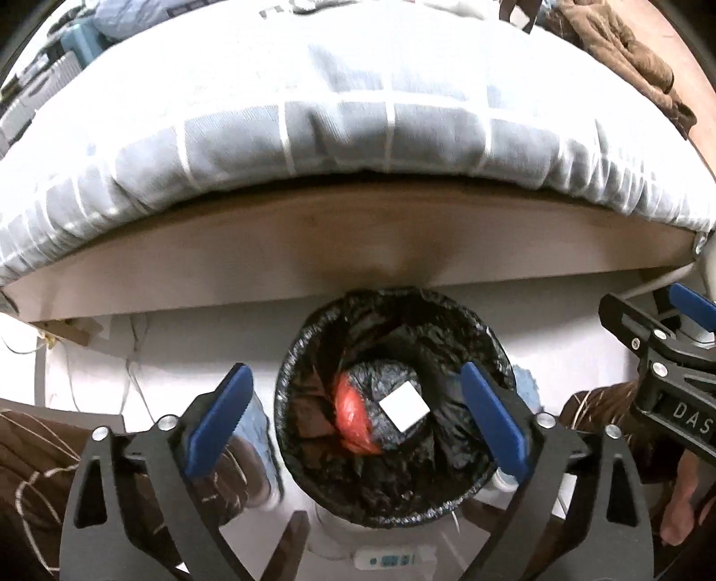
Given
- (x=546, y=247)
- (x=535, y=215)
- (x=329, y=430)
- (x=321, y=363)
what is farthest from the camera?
(x=329, y=430)

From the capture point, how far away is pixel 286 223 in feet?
0.609

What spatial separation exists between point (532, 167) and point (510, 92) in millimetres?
43

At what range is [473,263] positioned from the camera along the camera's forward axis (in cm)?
27.6

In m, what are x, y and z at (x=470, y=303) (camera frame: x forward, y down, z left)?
(0.584, 0.021, -0.258)

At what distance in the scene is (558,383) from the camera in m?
0.514

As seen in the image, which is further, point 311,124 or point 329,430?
point 329,430

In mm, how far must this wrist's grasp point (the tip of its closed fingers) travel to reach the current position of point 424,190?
119

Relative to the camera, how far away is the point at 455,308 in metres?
0.308

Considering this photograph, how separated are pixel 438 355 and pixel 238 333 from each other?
0.402 metres

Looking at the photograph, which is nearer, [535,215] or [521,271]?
[535,215]

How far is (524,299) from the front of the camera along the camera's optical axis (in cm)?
58.8

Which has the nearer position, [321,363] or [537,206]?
[537,206]

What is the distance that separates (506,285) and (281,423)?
58.0 cm

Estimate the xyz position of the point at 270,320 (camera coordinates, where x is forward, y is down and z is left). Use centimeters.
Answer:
(56.0, 5.6, 17.8)

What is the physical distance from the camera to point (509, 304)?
58.3 centimetres

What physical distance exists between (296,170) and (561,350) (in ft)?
2.357

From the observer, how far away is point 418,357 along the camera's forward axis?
17.96 inches

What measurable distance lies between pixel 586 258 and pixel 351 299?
1.137 feet

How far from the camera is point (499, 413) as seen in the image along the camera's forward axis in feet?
0.254

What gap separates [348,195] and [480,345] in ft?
0.812

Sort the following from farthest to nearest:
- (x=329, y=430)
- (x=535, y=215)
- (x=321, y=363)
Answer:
(x=329, y=430) → (x=321, y=363) → (x=535, y=215)

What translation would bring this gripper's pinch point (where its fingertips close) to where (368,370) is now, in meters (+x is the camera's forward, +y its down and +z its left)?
(0.370, 0.108, -0.025)

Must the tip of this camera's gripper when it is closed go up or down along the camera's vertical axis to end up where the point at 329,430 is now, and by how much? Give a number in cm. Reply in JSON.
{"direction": "down", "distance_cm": 16.5}

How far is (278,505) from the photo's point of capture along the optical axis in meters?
0.438

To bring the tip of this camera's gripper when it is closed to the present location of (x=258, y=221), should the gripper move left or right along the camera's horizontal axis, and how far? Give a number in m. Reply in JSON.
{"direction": "left", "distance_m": 0.067}

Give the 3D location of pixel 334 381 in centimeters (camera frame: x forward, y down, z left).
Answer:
(39.0, 12.9, 3.1)
